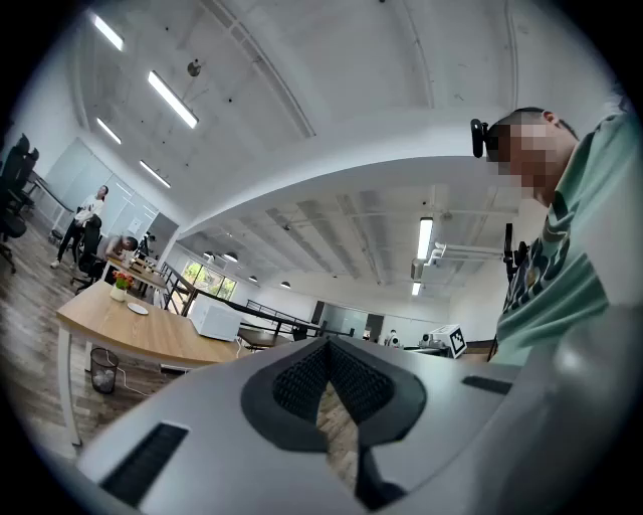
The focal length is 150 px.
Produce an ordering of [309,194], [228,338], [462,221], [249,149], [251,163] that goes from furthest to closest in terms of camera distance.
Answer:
[251,163] → [249,149] → [462,221] → [309,194] → [228,338]

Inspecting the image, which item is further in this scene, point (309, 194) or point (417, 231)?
point (417, 231)

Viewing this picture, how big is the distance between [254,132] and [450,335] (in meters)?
3.387

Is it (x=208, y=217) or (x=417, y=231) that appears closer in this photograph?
(x=208, y=217)

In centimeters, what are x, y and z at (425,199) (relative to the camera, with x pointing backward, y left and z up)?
(-218.4, -171.9, 101.2)

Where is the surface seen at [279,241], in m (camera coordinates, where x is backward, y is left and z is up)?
(-5.965, 1.750, 0.716)

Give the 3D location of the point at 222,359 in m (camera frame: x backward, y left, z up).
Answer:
(-0.706, 0.594, -0.590)

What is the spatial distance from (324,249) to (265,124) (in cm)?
415.0

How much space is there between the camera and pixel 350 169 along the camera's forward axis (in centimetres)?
95.0

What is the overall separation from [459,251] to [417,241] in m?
1.023

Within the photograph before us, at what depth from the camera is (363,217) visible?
10.225ft

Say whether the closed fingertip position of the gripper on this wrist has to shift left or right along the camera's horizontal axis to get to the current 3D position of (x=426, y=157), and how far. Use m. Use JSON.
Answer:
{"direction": "right", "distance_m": 0.595}

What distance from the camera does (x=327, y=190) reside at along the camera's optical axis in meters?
1.180

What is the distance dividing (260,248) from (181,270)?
13.263 ft

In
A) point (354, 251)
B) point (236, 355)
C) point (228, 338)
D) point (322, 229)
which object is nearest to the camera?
point (236, 355)

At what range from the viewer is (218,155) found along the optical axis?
2692 mm

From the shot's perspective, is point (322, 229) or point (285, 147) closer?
point (285, 147)

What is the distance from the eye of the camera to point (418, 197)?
222.1 centimetres

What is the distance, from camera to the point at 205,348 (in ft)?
2.370

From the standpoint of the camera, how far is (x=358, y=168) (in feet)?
3.030

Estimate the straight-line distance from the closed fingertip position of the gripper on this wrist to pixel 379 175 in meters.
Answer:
1.084

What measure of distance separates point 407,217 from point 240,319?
3111 millimetres

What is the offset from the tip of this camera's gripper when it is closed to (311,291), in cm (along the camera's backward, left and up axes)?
(-685.6, 53.5, -141.6)

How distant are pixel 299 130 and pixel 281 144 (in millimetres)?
644

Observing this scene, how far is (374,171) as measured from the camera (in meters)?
0.901

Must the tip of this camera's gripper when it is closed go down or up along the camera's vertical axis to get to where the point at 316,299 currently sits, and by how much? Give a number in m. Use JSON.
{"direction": "down", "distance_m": 1.727}

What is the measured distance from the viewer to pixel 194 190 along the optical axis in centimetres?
404.1
